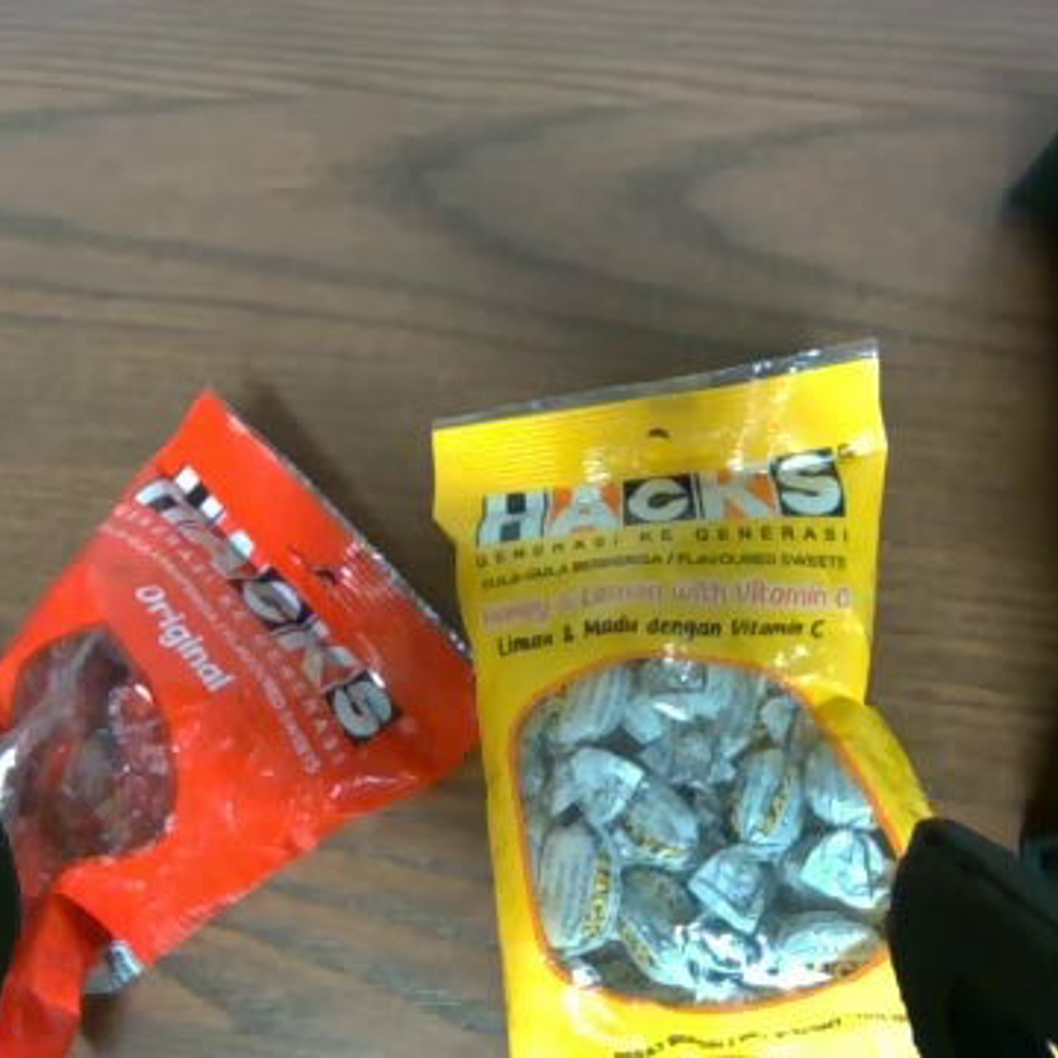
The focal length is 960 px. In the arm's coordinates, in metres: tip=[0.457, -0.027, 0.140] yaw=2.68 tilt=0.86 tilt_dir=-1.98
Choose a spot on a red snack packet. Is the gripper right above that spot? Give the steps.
Red snack packet: pixel (218, 706)
Where the gripper would land: (478, 908)
Offset right in the picture ≈ -0.056 m
Offset up in the picture ≈ 0.041 m
Picture right, in the arm's axes = (cos(yaw), sin(yaw)) = (cos(2.68), sin(2.68)) = (-0.895, 0.445)
Picture up, in the arm's axes = (-sin(yaw), cos(yaw)) = (-0.445, -0.895)
Move = offset right × picture right + offset up × picture up = -0.056 × (-0.895, 0.445) + 0.041 × (-0.445, -0.895) = (0.032, -0.062) m
Target = tip + move = (0.457, -0.027) + (0.032, -0.062) = (0.489, -0.089) m
Distance to move = √(0.032² + (-0.062)²) = 0.070 m
Lined up (within 0.02 m)? 0.070 ≥ 0.02, so no
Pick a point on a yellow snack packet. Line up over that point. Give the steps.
Yellow snack packet: pixel (656, 509)
Where the gripper would land: (478, 908)
Offset right in the picture ≈ 0.046 m
Offset up in the picture ≈ 0.090 m
Picture right, in the arm's axes = (cos(yaw), sin(yaw)) = (cos(2.68), sin(2.68)) = (-0.895, 0.445)
Picture up, in the arm's axes = (-sin(yaw), cos(yaw)) = (-0.445, -0.895)
Move = offset right × picture right + offset up × picture up = 0.046 × (-0.895, 0.445) + 0.090 × (-0.445, -0.895) = (-0.081, -0.060) m
Target = tip + move = (0.457, -0.027) + (-0.081, -0.060) = (0.376, -0.087) m
Distance to move = √((-0.081)² + (-0.060)²) = 0.101 m
Lined up before the move (within 0.02 m)? 0.101 ≥ 0.02, so no
